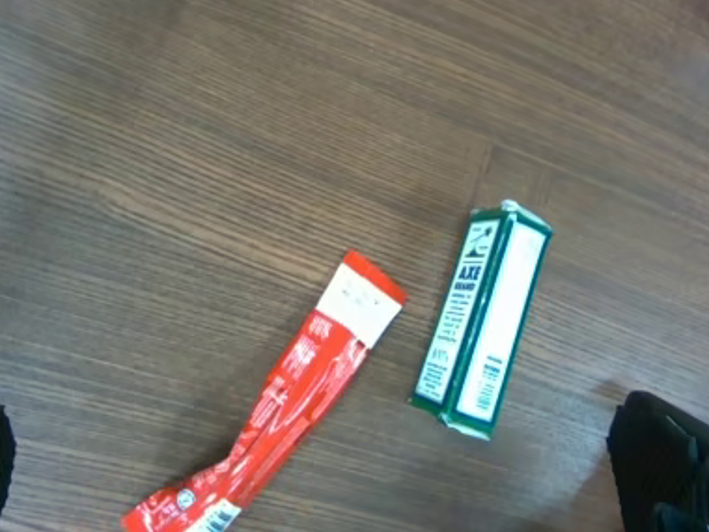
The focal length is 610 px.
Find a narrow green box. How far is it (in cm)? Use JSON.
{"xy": [497, 267], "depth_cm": 26.2}
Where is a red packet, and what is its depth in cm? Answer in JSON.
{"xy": [187, 512], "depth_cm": 23.8}
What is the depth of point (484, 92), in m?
0.307
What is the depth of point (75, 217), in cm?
24.8
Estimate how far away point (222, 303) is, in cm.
26.0
